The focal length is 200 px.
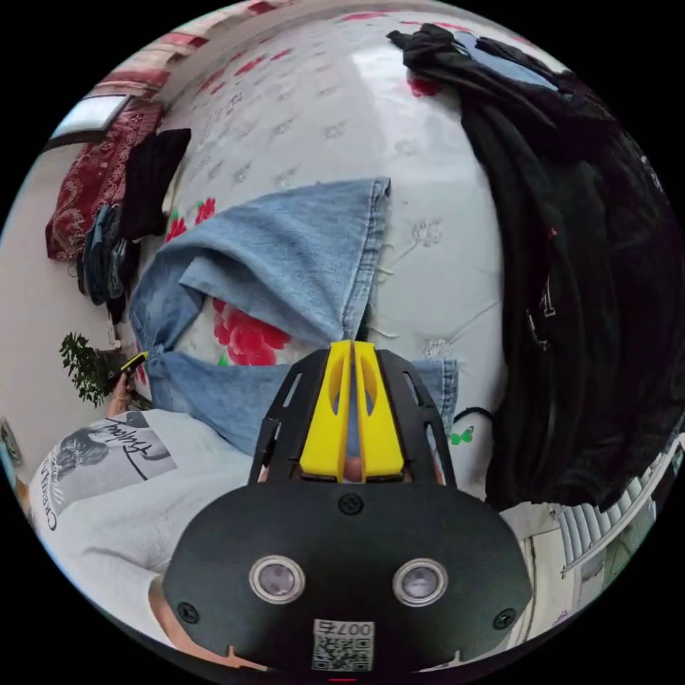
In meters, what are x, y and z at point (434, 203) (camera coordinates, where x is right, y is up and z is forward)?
(0.103, 0.166, 0.178)

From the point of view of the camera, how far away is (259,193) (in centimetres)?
25.0

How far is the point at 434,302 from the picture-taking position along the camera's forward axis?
0.660ft

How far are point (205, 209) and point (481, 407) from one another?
1.956ft

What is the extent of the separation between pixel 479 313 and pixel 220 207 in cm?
46.2

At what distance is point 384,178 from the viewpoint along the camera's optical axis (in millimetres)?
184

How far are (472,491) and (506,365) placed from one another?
0.650 feet

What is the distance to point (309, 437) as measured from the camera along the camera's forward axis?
69 mm

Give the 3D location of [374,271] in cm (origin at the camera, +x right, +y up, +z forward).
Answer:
(3.5, 8.9, 21.7)

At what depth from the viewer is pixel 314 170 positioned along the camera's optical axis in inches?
8.45

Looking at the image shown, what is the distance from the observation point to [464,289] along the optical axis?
18.7 centimetres

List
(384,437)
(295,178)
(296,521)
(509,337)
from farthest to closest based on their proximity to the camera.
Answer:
1. (295,178)
2. (509,337)
3. (384,437)
4. (296,521)

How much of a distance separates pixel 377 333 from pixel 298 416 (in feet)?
0.556

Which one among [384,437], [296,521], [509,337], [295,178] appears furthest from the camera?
[295,178]

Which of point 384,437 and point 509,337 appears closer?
point 384,437

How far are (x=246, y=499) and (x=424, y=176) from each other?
30.6cm

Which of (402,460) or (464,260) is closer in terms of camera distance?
(402,460)

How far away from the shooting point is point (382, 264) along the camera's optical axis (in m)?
0.213

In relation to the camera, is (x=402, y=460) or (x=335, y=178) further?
(x=335, y=178)

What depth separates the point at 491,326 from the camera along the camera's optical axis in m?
0.184

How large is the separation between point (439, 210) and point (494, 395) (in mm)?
221

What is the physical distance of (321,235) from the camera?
211mm

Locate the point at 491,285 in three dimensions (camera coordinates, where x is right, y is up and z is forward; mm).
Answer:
(160, 69, 175)
